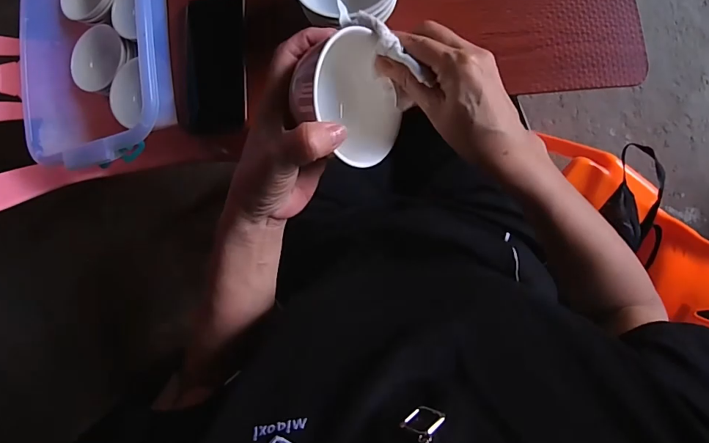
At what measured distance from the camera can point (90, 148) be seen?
1.504 ft

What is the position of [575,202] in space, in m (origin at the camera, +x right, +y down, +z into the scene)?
(0.174, -0.013, 0.325)

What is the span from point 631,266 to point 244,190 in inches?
12.87

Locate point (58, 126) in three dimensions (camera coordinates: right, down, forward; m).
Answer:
(-0.413, -0.126, 0.520)

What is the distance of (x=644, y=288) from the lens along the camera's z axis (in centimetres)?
34.2

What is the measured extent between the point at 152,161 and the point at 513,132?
481 mm

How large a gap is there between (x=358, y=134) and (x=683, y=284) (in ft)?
2.254

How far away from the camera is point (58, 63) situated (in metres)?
0.512

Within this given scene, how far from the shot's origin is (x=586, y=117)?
957 mm

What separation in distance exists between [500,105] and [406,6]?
0.242m

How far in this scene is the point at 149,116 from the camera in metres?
0.443

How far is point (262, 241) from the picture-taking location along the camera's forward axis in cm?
33.9

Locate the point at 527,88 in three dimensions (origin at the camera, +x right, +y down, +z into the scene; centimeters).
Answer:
(19.7, -14.8, 46.8)

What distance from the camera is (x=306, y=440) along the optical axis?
0.216 m

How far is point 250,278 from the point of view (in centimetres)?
34.8

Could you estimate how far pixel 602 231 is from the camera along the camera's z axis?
13.14 inches
